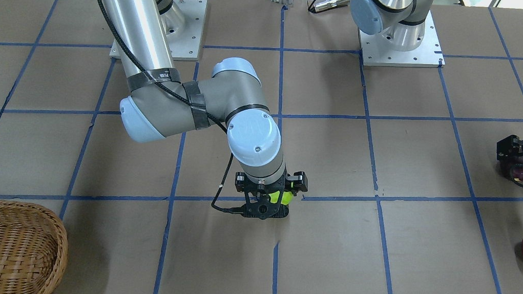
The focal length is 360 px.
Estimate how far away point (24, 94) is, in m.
0.964
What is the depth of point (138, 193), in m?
0.841
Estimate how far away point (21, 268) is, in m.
0.736
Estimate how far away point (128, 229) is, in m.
0.802
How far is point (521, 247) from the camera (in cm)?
81.2
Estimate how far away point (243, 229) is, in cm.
81.3
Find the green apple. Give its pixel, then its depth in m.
(274, 195), 0.649 m
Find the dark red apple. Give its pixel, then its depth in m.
(506, 166), 0.877 m
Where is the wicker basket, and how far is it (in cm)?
(23, 249), 75.2 cm
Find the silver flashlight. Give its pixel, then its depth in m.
(332, 2), 1.186 m
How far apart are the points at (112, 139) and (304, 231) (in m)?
0.542
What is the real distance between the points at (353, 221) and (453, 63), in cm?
60.8
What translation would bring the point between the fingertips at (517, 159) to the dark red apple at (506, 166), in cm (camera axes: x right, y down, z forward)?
-2.5, 1.8, 0.3
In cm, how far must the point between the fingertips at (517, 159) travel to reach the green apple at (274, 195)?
61.9
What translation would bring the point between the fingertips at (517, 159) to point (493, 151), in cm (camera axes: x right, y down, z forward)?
-2.1, -1.8, 7.1
